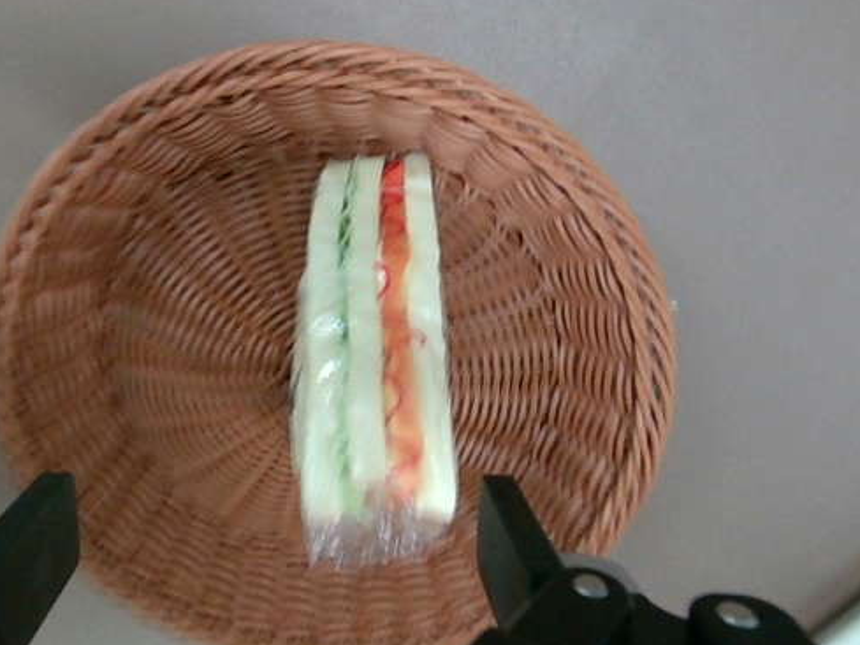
(1) In 3D, how far are the fingertips from the sandwich? Roughly is fine.
Solution: 0.08 m
